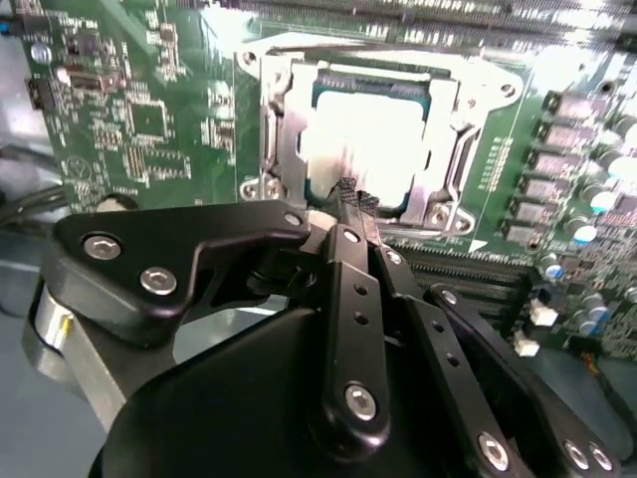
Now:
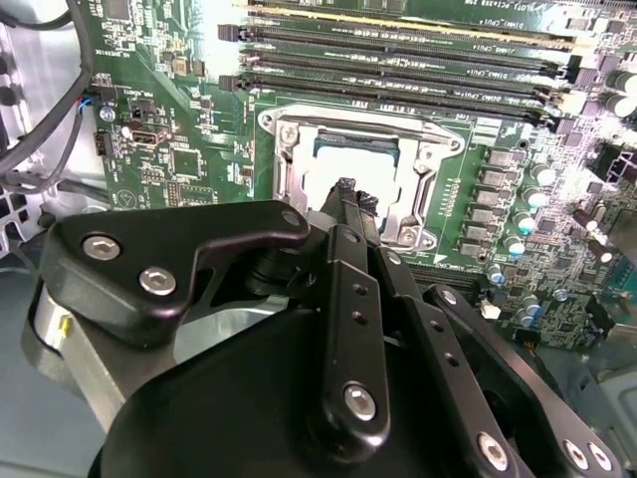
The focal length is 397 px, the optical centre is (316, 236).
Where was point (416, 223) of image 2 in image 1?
[449, 199]
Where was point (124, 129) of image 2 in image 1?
[61, 73]
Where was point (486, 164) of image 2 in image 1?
[550, 118]
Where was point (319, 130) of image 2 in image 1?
[320, 70]
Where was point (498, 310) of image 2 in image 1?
[554, 314]
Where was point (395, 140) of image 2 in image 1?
[425, 84]
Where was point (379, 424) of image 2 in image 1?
on the gripper
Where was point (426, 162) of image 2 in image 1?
[467, 115]
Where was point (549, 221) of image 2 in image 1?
[631, 198]
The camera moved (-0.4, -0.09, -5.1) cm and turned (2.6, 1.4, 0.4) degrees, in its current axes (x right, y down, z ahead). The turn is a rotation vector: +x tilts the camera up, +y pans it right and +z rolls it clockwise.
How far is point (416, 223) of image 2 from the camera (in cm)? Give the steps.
In image 1: (449, 199)
Lens distortion: small
With the camera's turn undone = (449, 199) rotated by (-2.6, -1.4, -0.4) degrees = (438, 216)
Parallax in x = 438 - 416 = 22 px
Pixels from centre = 438 - 316 = 122 px
Depth = (focal length · move right - pixels from centre · move ahead) / parallax = (397 · (-0.4) - 122 · (-5.1)) / 22 = (-158.8 - (-622.2)) / 22 = 463.4 / 22 = 21.1 cm
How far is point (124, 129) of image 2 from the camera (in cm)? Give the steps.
In image 1: (61, 73)
Lens distortion: small
With the camera's turn undone = (61, 73) rotated by (-2.6, -1.4, -0.4) degrees = (51, 93)
Parallax in x = 51 - 124 = -73 px
Pixels from centre = 51 - 316 = -265 px
Depth = (focal length · move right - pixels from centre · move ahead) / parallax = (397 · (-0.4) - (-265) · (-5.1)) / (-73) = (-158.8 - 1351.5) / (-73) = -1510.3 / (-73) = 20.7 cm
